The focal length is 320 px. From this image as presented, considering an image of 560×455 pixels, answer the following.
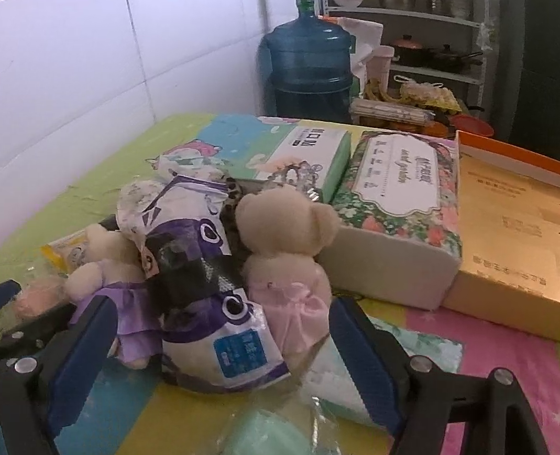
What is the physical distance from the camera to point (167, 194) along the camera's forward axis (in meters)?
0.167

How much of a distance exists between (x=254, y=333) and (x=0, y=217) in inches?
12.89

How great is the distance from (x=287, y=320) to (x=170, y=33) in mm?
554

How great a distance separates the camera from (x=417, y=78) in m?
1.728

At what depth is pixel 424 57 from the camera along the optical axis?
5.301ft

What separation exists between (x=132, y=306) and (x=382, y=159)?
7.44 inches

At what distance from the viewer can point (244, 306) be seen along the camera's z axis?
0.149 metres

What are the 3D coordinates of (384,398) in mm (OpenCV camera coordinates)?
(30, 45, 74)

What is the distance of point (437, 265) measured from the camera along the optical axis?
0.533 ft

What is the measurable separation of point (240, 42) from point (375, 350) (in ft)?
2.795

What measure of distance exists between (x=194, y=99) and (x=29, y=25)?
15.35 inches

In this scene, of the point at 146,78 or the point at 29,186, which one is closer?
the point at 29,186

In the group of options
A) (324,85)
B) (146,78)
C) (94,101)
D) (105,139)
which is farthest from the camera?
(324,85)

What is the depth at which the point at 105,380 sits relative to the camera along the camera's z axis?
0.157m

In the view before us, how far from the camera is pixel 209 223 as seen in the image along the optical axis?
0.167 meters

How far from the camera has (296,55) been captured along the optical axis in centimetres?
86.4

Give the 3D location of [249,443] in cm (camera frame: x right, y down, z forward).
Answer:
(-0.9, 9.0, 11.2)

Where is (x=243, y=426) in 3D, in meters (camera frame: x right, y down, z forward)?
(-0.012, 0.088, 0.122)

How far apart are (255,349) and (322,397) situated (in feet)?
0.130

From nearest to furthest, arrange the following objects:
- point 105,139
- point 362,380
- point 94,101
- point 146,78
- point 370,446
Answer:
point 362,380 → point 370,446 → point 94,101 → point 105,139 → point 146,78

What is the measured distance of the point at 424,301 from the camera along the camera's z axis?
18.3 centimetres

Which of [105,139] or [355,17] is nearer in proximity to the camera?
[105,139]

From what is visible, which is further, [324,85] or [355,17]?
[355,17]
